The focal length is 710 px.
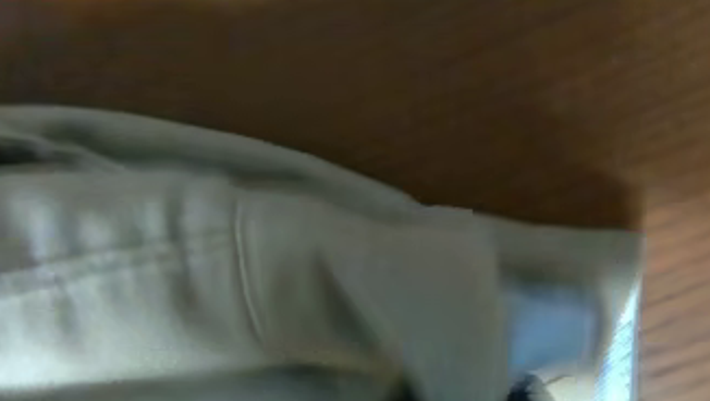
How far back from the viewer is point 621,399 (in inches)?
6.28

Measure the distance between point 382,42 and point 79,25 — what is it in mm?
78

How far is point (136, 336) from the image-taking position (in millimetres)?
172

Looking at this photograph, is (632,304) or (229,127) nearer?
(632,304)

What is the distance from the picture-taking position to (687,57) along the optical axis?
0.149 metres

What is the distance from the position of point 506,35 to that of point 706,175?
0.056m

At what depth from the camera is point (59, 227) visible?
0.169 m

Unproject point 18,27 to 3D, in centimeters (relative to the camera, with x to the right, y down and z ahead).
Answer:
(-8.5, -4.5, 19.4)

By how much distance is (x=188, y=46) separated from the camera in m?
0.182

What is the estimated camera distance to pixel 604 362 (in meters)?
0.156

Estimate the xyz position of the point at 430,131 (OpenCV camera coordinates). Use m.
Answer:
(0.018, -0.016, 0.167)

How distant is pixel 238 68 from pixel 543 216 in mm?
83

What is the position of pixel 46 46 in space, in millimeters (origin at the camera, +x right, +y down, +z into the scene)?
(-77, -39, 192)

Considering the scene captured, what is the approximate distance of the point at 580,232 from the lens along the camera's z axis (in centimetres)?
15.9

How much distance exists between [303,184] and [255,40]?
3.8 cm

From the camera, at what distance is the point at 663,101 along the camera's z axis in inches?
5.97

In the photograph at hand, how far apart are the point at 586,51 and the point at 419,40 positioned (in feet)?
0.129

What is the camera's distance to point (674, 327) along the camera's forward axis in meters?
0.156

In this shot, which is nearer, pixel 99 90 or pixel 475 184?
pixel 475 184

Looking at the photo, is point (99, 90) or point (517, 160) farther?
point (99, 90)

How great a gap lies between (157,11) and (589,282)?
0.123 m
